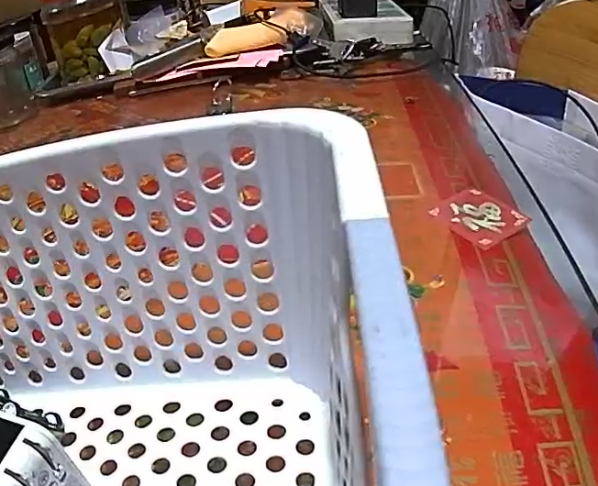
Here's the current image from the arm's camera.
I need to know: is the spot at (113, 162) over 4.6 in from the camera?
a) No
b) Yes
b)

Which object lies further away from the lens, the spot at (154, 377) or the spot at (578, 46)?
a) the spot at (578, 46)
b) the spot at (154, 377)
a)

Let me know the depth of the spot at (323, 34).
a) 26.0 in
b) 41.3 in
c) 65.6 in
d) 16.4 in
a)

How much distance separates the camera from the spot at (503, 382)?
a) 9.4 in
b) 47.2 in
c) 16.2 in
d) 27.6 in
a)

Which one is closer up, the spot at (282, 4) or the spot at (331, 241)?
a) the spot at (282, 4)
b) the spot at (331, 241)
b)

